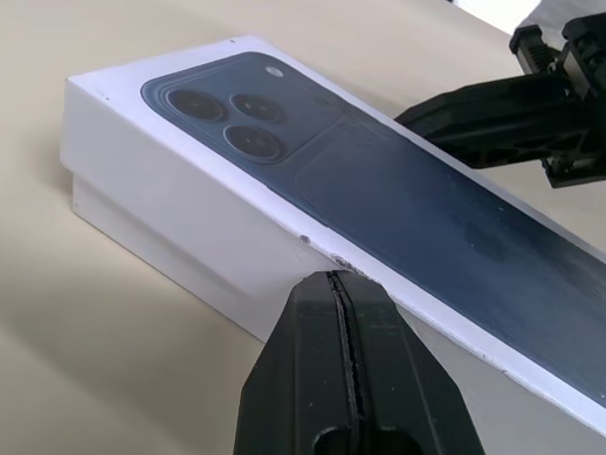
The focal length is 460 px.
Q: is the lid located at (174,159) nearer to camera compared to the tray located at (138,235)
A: yes
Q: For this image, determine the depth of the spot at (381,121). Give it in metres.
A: approx. 0.174 metres
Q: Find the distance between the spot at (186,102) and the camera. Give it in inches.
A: approx. 4.8 inches
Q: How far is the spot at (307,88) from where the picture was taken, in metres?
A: approx. 0.168 metres
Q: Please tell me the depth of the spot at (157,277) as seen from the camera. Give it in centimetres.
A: approx. 13.4 centimetres
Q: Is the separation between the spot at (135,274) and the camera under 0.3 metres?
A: yes
